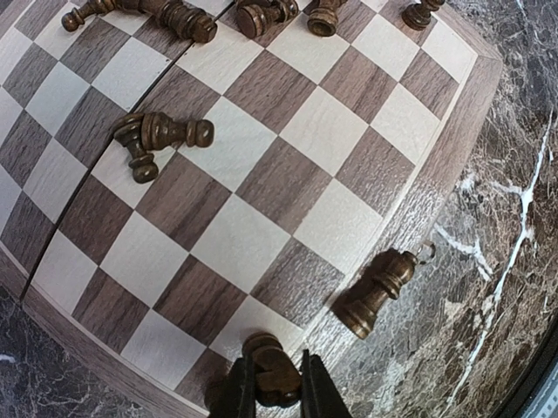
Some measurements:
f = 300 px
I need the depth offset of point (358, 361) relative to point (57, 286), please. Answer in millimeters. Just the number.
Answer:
39
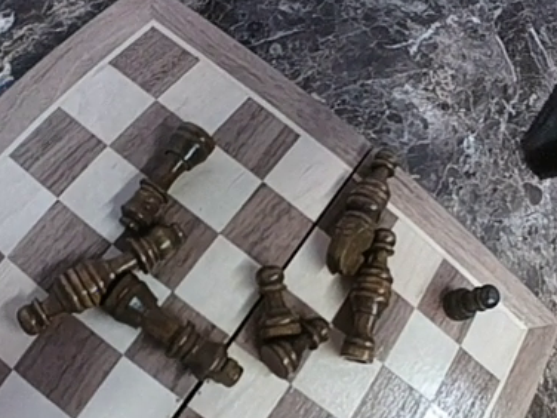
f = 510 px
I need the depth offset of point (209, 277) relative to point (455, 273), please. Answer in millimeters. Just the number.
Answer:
-36
